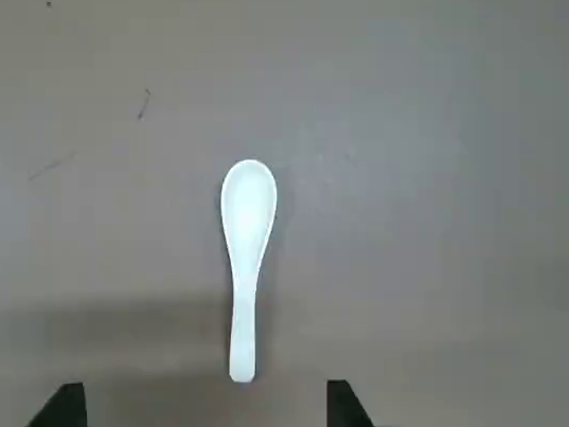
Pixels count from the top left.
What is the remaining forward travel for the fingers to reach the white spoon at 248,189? 4.5in.
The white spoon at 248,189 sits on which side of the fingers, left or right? Right.
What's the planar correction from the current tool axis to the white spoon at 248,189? Right by 0.7in, up by 3.0in.
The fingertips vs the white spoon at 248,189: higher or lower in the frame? Lower.
